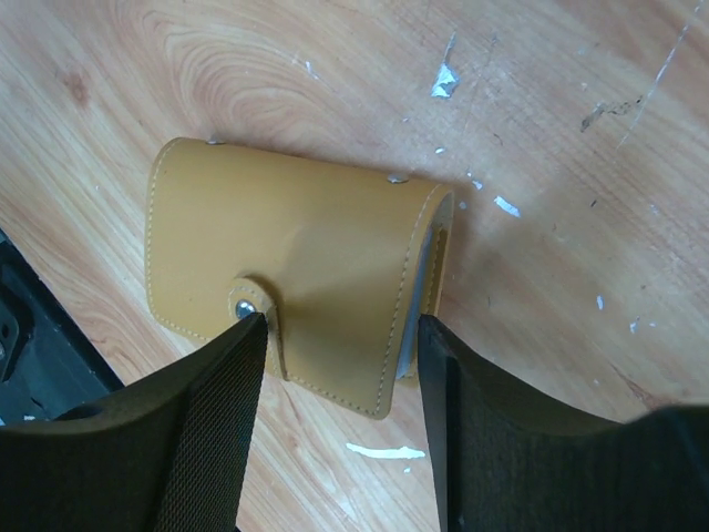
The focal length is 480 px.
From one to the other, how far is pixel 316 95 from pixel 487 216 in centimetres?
7.0

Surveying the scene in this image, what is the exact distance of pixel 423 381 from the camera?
0.418 feet

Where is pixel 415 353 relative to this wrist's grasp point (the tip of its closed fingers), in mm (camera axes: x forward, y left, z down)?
(3, -23, 9)

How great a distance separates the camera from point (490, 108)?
0.444ft

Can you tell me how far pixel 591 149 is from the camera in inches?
4.95

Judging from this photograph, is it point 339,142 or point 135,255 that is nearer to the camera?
point 339,142

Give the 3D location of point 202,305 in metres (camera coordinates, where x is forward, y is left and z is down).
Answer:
(0.171, 0.054, 0.014)

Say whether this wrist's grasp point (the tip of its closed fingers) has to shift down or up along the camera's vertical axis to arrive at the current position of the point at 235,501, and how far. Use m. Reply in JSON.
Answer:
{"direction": "down", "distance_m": 0.036}

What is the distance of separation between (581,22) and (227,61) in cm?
11.8

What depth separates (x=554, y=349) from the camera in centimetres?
14.4

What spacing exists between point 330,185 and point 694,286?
0.338 feet

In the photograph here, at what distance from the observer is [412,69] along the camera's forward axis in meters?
0.14

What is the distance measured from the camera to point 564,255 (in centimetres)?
13.6

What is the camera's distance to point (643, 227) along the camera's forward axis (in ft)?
0.41

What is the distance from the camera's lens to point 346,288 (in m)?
0.14

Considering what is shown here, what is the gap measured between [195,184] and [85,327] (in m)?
0.15

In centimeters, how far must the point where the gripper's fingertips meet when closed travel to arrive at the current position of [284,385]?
6.7

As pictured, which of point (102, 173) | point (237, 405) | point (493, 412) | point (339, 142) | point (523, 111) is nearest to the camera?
point (493, 412)

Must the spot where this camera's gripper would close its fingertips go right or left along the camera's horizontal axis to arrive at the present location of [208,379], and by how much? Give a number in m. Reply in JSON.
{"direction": "left", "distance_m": 0.025}

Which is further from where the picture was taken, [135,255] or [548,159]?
[135,255]

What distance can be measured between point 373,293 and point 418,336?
0.72 inches

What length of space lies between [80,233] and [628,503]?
263 mm

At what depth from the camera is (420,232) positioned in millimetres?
129

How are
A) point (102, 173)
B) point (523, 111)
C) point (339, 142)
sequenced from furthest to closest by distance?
point (102, 173) → point (339, 142) → point (523, 111)

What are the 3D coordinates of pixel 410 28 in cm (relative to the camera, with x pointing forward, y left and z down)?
(14.0, -1.7, -7.0)

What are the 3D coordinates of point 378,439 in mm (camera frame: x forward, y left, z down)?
(186, -9, 68)
